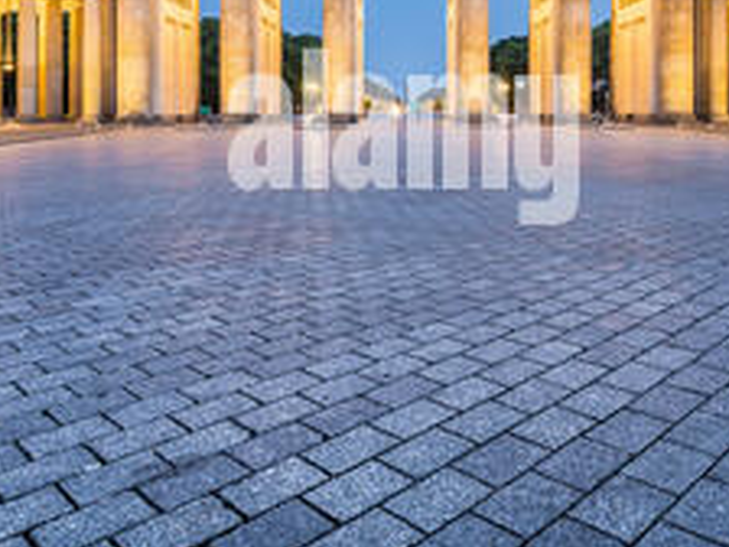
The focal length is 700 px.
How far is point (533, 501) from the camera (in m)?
2.275
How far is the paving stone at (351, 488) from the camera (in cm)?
234.8
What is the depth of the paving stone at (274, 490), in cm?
237.7
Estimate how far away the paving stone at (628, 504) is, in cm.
225.2
